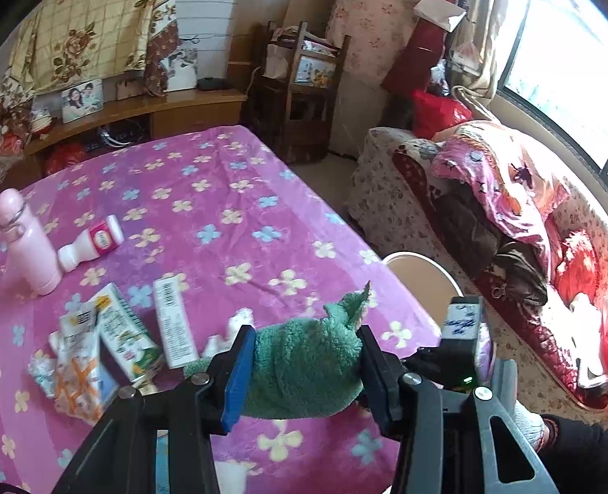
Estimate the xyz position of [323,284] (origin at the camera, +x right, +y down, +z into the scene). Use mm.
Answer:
(27, 53, 354)

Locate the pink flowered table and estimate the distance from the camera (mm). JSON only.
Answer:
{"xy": [221, 199], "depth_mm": 437}

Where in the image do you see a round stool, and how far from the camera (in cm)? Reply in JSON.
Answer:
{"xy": [422, 281], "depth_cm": 61.8}

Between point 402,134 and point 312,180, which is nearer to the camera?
point 402,134

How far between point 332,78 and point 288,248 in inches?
55.30

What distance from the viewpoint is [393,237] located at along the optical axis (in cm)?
99.1

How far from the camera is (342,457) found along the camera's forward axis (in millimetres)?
193

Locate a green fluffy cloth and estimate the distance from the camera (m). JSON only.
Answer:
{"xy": [303, 371], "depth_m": 0.098}

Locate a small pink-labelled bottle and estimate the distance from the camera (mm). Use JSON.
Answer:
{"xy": [95, 246], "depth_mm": 264}

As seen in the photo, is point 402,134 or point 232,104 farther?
point 232,104

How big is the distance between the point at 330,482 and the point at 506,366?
210mm

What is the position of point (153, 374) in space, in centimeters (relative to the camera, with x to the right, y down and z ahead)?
(-15.6, 12.8, 20.0)

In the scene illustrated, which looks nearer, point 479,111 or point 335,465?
point 335,465

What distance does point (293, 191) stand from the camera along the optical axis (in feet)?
1.66

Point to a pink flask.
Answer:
(29, 244)

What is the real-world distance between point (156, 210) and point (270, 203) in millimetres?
210

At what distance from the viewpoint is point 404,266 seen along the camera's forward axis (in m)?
0.60

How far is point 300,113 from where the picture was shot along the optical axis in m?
1.42

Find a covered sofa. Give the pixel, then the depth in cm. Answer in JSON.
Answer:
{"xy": [446, 254], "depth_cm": 76.5}

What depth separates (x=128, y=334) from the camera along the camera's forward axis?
19.9 centimetres

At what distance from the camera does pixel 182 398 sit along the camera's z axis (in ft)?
0.20

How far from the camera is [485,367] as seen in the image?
5.35 inches

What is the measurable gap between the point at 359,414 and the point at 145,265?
1.110 ft
